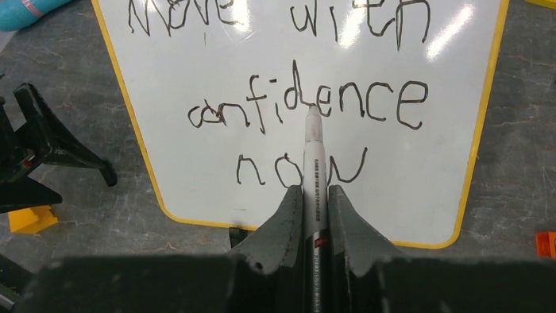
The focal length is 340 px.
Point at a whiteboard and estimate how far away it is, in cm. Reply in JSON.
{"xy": [210, 40], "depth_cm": 30.4}
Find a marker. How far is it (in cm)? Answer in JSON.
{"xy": [314, 189], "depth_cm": 12.9}
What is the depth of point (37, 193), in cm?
42.5
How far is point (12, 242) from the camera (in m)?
0.47
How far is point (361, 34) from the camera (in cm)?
27.8
